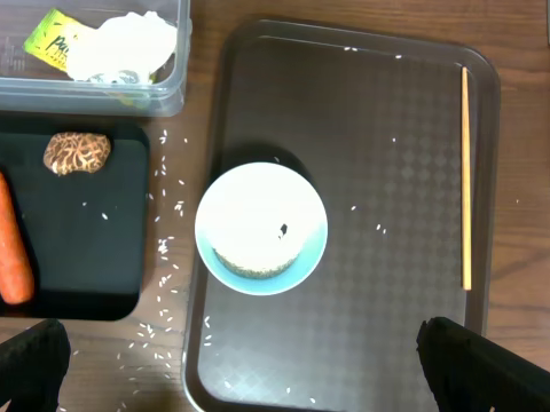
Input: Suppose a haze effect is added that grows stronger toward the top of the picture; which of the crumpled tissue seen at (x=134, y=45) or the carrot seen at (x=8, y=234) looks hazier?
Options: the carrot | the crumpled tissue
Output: the crumpled tissue
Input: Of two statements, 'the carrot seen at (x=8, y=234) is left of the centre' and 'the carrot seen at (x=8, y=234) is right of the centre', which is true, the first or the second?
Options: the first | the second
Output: the first
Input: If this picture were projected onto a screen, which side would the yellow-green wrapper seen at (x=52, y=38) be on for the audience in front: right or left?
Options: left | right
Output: left
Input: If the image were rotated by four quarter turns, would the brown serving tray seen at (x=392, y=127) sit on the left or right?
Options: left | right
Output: right
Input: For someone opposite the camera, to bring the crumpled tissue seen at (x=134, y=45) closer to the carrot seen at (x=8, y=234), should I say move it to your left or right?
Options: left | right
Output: right
